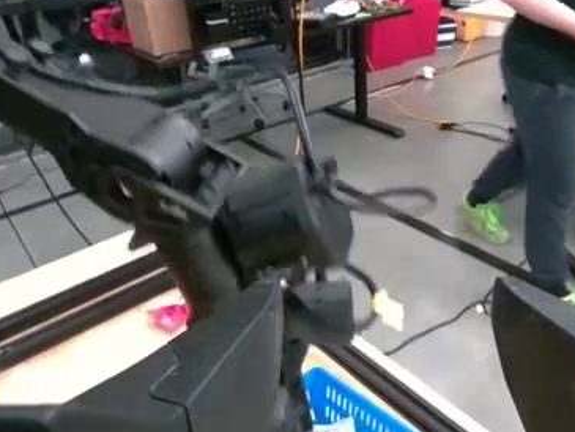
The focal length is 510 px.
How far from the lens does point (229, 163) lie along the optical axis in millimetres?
372

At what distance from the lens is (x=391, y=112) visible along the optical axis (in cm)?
359.5

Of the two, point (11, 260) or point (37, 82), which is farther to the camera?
point (11, 260)

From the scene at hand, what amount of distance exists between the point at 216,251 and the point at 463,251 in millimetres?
1971

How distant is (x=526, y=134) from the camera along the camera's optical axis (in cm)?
149.8

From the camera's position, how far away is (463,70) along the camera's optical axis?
170.79 inches

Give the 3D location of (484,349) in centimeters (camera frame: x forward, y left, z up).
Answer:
(165.8, -66.6, -44.9)

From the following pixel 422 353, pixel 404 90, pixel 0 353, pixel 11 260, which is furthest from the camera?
pixel 404 90

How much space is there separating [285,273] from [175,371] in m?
0.276

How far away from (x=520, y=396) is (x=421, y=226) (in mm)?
2310

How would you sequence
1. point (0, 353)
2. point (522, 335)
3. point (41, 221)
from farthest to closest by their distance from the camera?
point (41, 221)
point (0, 353)
point (522, 335)

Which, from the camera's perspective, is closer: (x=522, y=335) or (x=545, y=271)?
(x=522, y=335)

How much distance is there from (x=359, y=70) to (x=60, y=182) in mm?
1944

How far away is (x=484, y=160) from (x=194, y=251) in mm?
2809

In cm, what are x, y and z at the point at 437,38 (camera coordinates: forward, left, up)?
(448.3, -136.3, 160.8)

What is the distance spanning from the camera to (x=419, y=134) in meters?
3.244

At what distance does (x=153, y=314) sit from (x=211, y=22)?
5.963ft

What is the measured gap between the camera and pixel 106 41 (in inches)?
103.29

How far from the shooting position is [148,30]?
2.233 meters

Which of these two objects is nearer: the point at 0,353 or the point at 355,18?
the point at 0,353

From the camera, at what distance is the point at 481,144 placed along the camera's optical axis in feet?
9.916

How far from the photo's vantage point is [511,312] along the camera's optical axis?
0.093 meters

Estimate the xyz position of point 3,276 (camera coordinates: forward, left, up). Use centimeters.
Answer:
(229.1, 117.7, -25.4)
